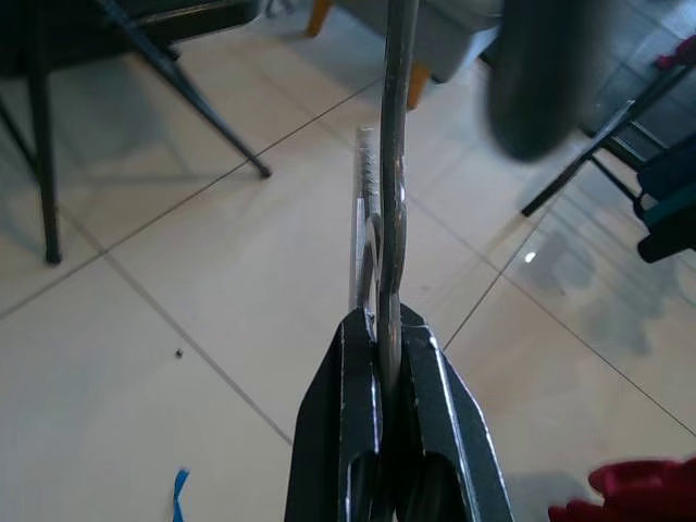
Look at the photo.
Tell me how far into the scene the surface at (x=648, y=202) sits, measured from the camera. I need it in mm. Number only. Answer: 1104
Give me the depth of the surface at (x=561, y=496). I need it in mm. Number only. Answer: 794
distance camera the surface at (x=421, y=492)
I need it in mm. Number only. Answer: 65
67 millimeters — is the surface at (x=560, y=25) closer than that to the camera? (yes/no) Answer: no
Report the depth value at the surface at (x=669, y=158). I need it in mm. Number only. Answer: 947
From the camera's point of view, which is nearer: the surface at (x=521, y=212) or the surface at (x=174, y=184)? Answer: surface at (x=174, y=184)
